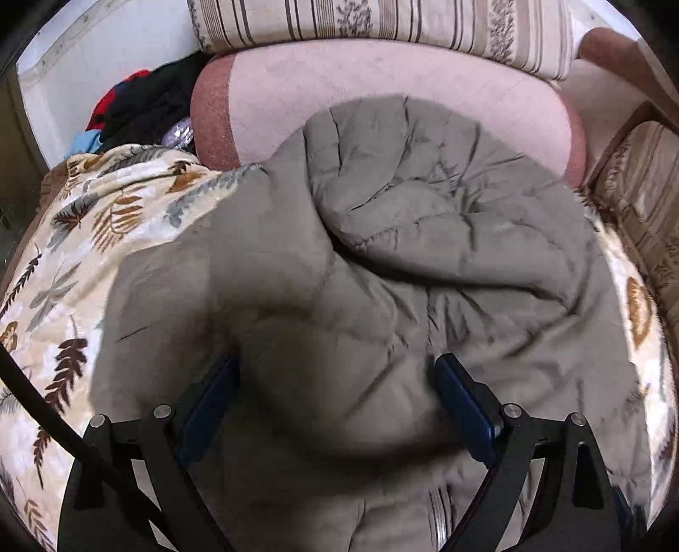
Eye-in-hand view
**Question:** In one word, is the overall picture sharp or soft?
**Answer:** Soft

**Question:** What depth would a depth sensor at the camera report for the spot at pixel <304, 397>? I need it in cm. Leave out the unit.
**Answer:** 9

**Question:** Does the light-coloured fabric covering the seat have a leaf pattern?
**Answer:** Yes, it has leaves printed on it.

**Question:** am i right that the spot at pixel <408, 367> is further from camera than the spot at pixel <244, 114>
(yes/no)
**Answer:** no

**Question:** Give me the depth of the grey-brown quilted puffer jacket @ <403, 254>. I need it in cm. Leave out the unit.
**Answer:** 10

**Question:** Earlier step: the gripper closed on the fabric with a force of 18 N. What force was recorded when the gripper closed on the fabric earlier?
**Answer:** The recorded gripping force was 18 N.

**Question:** is the pink bolster @ <382, 88> nearer to camera compared to the spot at pixel <255, 339>
(yes/no)
**Answer:** no

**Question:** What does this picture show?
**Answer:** A grey-brown quilted garment lies over leaf-patterned fabric in front of pink and striped cushions, with two black gripper fingers with blue pads reaching in from below.

